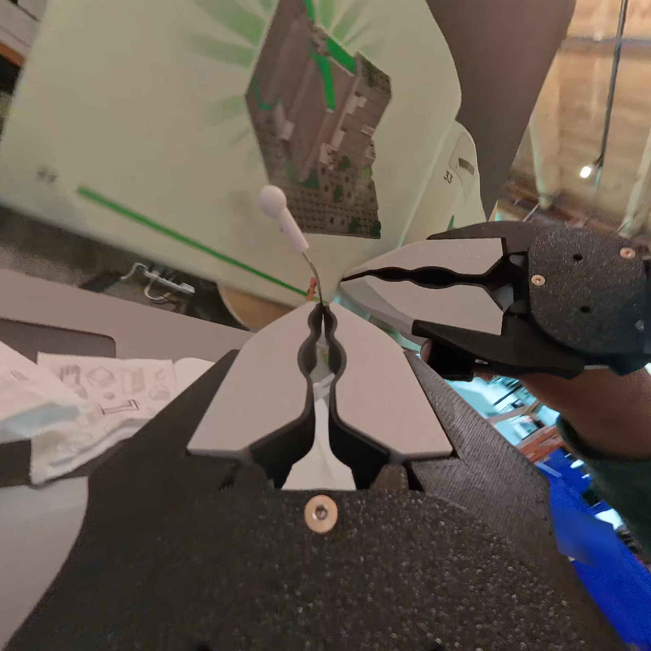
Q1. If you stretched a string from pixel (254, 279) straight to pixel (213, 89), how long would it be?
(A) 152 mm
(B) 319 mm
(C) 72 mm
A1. (C) 72 mm

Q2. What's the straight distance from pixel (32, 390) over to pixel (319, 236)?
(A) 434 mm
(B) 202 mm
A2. (B) 202 mm

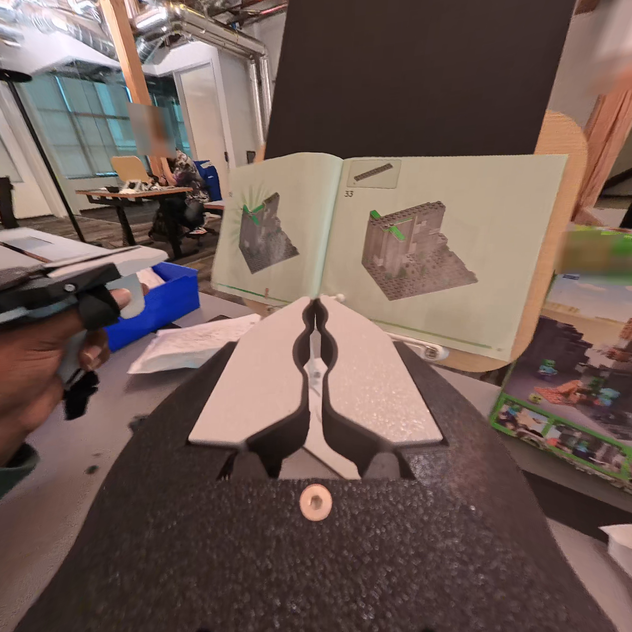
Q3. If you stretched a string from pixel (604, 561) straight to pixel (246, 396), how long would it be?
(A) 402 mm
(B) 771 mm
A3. (A) 402 mm

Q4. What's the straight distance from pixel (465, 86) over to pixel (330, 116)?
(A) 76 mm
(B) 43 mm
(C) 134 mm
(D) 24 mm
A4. (C) 134 mm

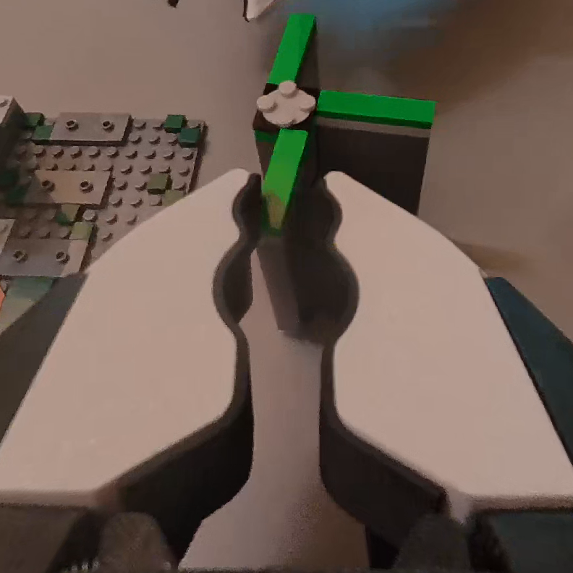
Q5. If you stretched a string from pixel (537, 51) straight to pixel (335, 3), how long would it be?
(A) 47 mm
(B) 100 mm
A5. (B) 100 mm

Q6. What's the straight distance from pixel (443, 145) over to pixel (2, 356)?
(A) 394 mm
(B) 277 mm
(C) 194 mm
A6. (C) 194 mm

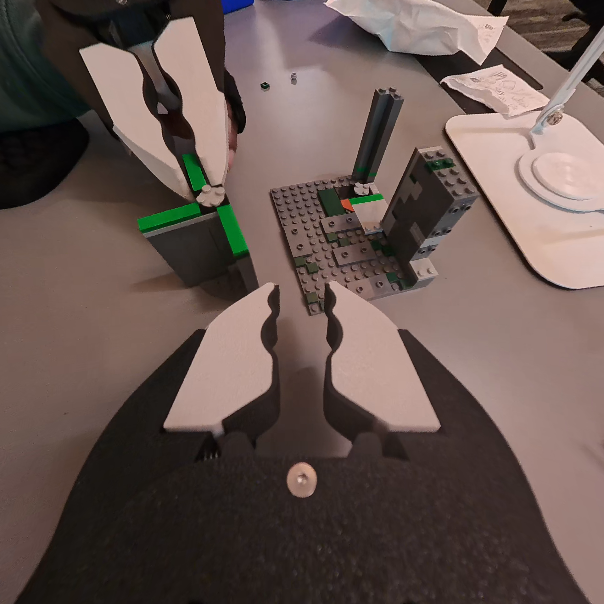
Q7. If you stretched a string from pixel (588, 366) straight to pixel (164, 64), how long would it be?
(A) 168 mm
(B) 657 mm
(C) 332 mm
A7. (C) 332 mm

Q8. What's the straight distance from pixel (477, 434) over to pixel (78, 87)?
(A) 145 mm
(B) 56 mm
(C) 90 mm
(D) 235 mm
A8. (D) 235 mm

